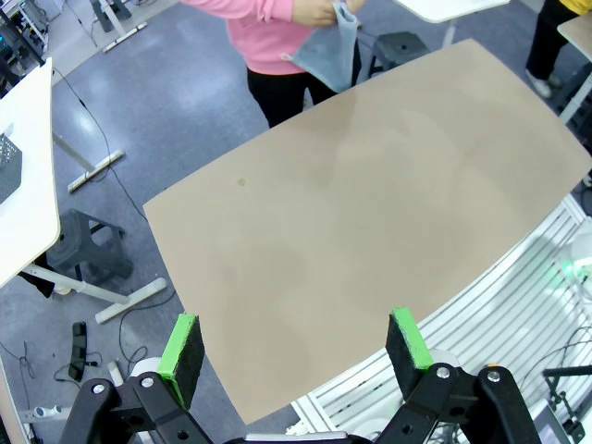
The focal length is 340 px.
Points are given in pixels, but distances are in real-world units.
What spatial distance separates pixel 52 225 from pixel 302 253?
0.79 m

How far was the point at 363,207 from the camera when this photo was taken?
0.75m

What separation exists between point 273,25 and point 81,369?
76.12 inches

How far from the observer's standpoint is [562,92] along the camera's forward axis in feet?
5.89

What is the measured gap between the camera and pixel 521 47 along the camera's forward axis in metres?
2.02

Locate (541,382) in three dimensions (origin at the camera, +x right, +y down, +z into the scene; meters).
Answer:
(0.668, 0.417, 0.663)

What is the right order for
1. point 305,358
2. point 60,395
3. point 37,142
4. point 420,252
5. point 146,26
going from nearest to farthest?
point 305,358, point 420,252, point 37,142, point 60,395, point 146,26

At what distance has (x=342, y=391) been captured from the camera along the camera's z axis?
2.425 feet

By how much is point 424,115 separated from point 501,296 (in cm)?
53.1

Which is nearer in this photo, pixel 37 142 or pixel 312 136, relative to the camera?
pixel 312 136

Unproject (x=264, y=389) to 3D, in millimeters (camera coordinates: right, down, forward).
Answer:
(-64, 331, 635)

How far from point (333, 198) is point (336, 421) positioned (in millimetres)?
537

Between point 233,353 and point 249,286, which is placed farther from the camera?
point 249,286

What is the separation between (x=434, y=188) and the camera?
0.75m

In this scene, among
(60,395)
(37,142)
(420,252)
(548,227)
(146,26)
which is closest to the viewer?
(420,252)

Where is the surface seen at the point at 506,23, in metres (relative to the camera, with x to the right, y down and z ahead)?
(1.867, -1.811, 2.136)

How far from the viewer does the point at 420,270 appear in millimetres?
686

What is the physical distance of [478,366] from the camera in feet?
2.33

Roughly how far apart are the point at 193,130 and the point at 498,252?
1.88 meters

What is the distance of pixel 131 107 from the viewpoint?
2206 millimetres

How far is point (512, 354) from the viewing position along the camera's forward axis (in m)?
0.71

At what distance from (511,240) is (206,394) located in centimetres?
146.2

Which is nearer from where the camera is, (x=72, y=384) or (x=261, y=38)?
(x=261, y=38)
